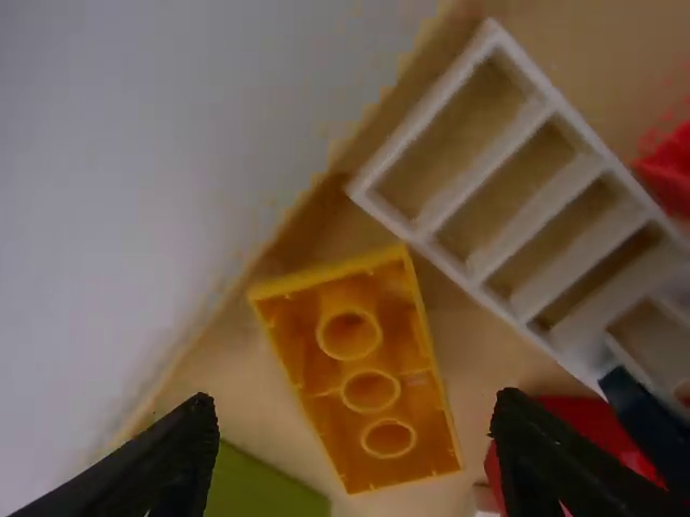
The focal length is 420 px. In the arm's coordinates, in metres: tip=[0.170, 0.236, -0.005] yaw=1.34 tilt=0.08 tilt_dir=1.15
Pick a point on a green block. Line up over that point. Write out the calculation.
Green block: pixel (260, 486)
Going straight down, the gripper lands at: (355, 406)
Offset right in the image ≈ -0.029 m
Offset up in the image ≈ -0.051 m
Image right, in the arm's axes = (cos(yaw), sin(yaw)) = (cos(1.34), sin(1.34)) = (0.229, 0.973)
Image up, in the arm's axes = (-sin(yaw), cos(yaw)) = (-0.973, 0.229)
Move = offset right × image right + offset up × image up = -0.029 × (0.229, 0.973) + (-0.051) × (-0.973, 0.229) = (0.043, -0.040) m
New position = tip + move = (0.170, 0.236) + (0.043, -0.040) = (0.213, 0.196) m
Length of the move = √(0.043² + (-0.040)²) = 0.059 m
Lined up to begin with (within 0.02 m)? 0.059 ≥ 0.02, so no
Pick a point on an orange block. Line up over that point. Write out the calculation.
Orange block: pixel (380, 372)
Going straight down, the gripper lands at: (355, 406)
Offset right in the image ≈ 0.006 m
Offset up in the image ≈ 0.010 m
Image right, in the arm's axes = (cos(yaw), sin(yaw)) = (cos(1.34), sin(1.34)) = (0.229, 0.973)
Image up, in the arm's axes = (-sin(yaw), cos(yaw)) = (-0.973, 0.229)
Move = offset right × image right + offset up × image up = 0.006 × (0.229, 0.973) + 0.010 × (-0.973, 0.229) = (-0.008, 0.008) m
New position = tip + move = (0.170, 0.236) + (-0.008, 0.008) = (0.162, 0.244) m
Length of the move = √((-0.008)² + 0.008²) = 0.011 m
Lined up to begin with (within 0.02 m)? 0.011 < 0.02, so yes
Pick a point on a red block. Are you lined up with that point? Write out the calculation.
Red block: pixel (599, 423)
Going straight down, the gripper lands at: (355, 406)
Offset right in the image ≈ 0.074 m
Offset up in the image ≈ -0.025 m
Image right, in the arm's axes = (cos(yaw), sin(yaw)) = (cos(1.34), sin(1.34)) = (0.229, 0.973)
Image up, in the arm's axes = (-sin(yaw), cos(yaw)) = (-0.973, 0.229)
Move = offset right × image right + offset up × image up = 0.074 × (0.229, 0.973) + (-0.025) × (-0.973, 0.229) = (0.041, 0.066) m
New position = tip + move = (0.170, 0.236) + (0.041, 0.066) = (0.211, 0.302) m
Length of the move = √(0.041² + 0.066²) = 0.078 m
Lined up (within 0.02 m)? 0.078 ≥ 0.02, so no
